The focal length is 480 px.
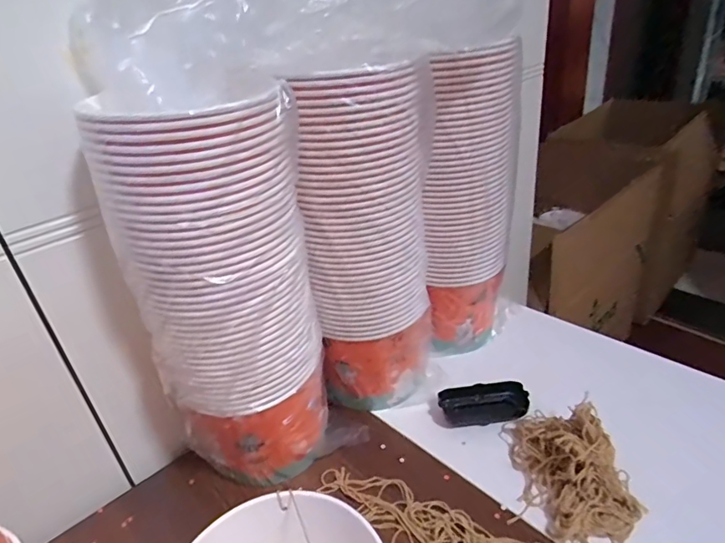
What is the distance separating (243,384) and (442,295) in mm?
319

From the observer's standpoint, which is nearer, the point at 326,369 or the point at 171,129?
the point at 171,129

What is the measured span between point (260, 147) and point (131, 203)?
110 millimetres

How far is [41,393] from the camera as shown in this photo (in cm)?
51.4

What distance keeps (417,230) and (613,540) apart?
14.66 inches

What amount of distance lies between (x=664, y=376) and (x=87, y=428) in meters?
0.79

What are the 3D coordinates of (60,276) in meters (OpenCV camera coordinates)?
(-0.301, 0.005, 0.479)

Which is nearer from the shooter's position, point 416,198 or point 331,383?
point 416,198

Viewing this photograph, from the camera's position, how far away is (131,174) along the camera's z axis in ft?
1.19

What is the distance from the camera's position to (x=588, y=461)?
489 millimetres

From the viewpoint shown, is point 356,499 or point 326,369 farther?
point 326,369

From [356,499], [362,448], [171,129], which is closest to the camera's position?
[171,129]

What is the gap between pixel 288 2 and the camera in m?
0.38

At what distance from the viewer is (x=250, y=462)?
1.753 ft

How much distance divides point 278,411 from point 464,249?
319 millimetres

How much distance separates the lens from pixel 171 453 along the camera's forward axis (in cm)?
61.5

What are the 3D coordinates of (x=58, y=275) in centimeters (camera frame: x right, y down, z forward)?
(-30.2, 0.4, 47.7)

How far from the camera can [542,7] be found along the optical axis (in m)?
0.86

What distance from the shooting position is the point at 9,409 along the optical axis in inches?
19.81

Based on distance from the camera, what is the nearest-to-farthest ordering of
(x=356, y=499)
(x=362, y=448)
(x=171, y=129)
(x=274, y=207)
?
(x=171, y=129) < (x=274, y=207) < (x=356, y=499) < (x=362, y=448)

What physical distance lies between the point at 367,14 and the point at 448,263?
13.02 inches

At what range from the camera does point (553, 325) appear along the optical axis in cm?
81.3

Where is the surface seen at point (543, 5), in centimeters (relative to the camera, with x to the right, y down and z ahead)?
(32.4, -47.6, 85.6)
